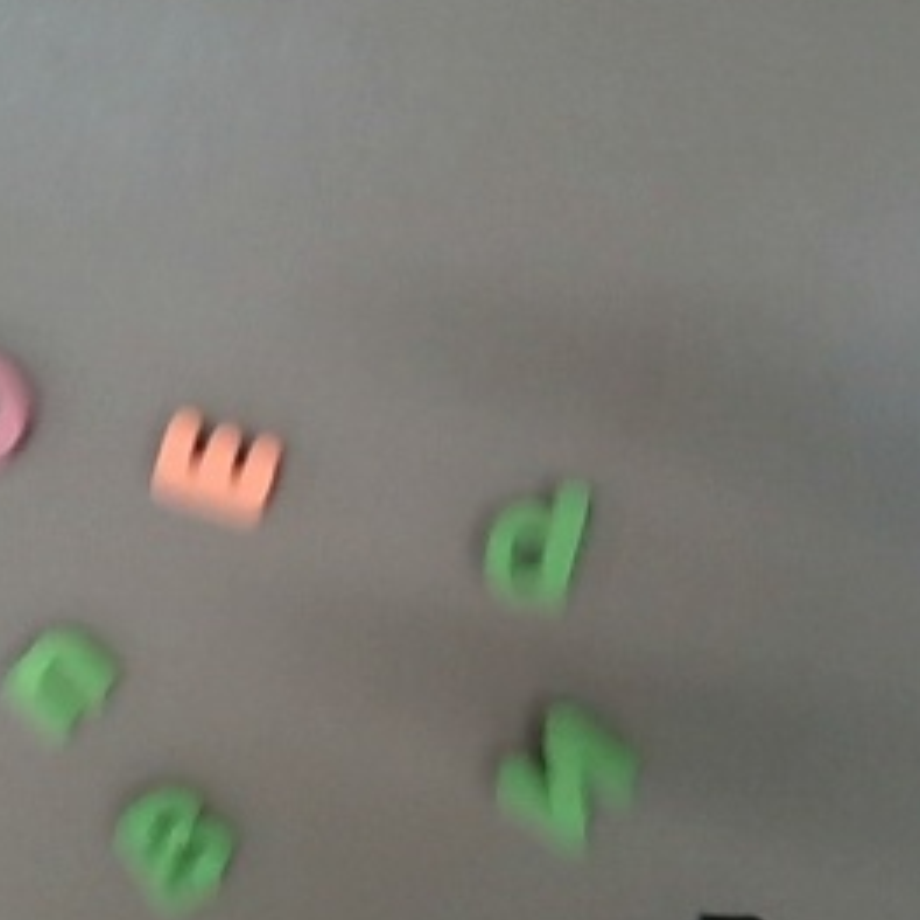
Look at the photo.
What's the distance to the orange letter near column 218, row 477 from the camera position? The depth is 37.6 centimeters.
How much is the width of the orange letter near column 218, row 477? Around 3.3 centimeters, I'd say.
